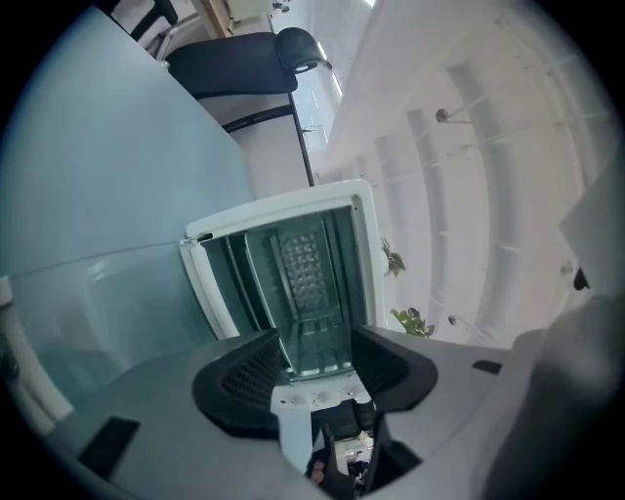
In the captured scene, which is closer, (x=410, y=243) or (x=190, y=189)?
(x=190, y=189)

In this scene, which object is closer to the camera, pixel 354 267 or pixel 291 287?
pixel 354 267

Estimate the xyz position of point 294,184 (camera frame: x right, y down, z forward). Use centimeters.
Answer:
(-8.2, -28.7, 57.0)

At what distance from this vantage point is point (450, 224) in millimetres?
2299

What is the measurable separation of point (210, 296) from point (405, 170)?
413.0 centimetres

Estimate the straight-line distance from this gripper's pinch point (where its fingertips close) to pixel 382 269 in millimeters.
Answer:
118

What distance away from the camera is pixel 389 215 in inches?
152.95

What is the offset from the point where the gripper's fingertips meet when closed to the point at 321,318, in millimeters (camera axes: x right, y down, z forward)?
(16, 155, 338)

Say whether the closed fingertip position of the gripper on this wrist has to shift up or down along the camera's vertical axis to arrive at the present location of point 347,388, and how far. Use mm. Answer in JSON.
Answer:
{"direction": "down", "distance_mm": 220}

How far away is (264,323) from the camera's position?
260mm

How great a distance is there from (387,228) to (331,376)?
14.785ft

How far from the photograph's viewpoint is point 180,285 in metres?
0.150

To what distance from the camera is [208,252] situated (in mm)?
191

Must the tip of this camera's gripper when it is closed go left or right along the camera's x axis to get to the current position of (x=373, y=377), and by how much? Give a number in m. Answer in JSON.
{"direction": "right", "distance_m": 0.025}

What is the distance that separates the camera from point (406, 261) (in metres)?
3.702

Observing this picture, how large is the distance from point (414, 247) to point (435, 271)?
0.797m

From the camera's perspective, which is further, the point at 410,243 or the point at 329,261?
the point at 410,243

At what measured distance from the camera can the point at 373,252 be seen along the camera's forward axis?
0.591 ft

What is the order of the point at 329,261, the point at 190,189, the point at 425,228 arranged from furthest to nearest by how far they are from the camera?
the point at 425,228 → the point at 329,261 → the point at 190,189

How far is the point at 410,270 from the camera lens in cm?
363.2

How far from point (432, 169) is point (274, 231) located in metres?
3.545

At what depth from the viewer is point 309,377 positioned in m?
0.257

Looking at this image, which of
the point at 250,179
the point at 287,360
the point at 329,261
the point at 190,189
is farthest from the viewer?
the point at 250,179

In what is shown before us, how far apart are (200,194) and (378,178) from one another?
4585 mm

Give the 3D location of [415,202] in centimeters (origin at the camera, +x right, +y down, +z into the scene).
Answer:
(238.8, -121.1, 299.2)

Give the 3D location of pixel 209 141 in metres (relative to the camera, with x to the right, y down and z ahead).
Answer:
(-0.251, -0.270, 0.258)

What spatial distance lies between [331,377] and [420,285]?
13.909 feet
